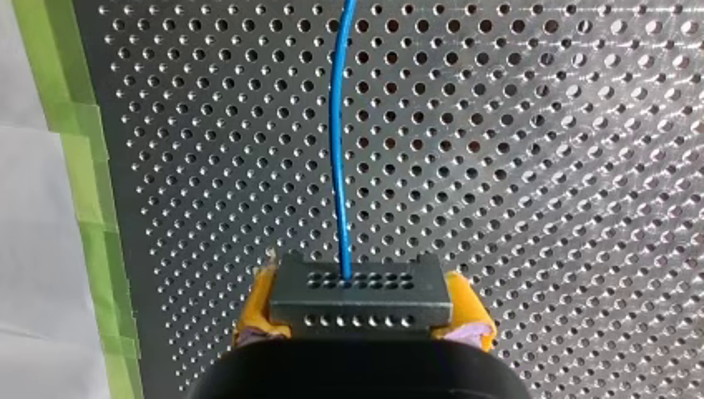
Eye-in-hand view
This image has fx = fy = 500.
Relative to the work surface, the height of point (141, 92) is 0.0 cm.
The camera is 35.1 cm above the work surface.
